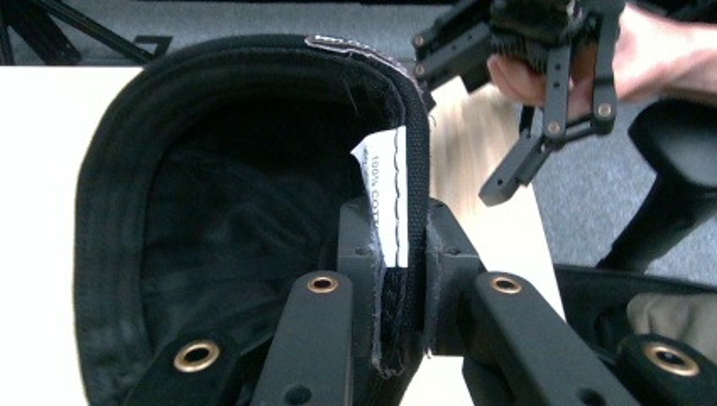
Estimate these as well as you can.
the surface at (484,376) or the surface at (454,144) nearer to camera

surface at (484,376)

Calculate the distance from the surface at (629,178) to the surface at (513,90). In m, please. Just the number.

1.112

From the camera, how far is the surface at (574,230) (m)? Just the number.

1.002

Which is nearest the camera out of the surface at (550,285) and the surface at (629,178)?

surface at (550,285)

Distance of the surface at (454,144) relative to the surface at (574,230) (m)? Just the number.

0.875

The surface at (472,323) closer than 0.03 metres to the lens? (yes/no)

No

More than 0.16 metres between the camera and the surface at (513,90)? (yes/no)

Yes

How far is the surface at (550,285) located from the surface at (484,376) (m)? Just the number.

0.206

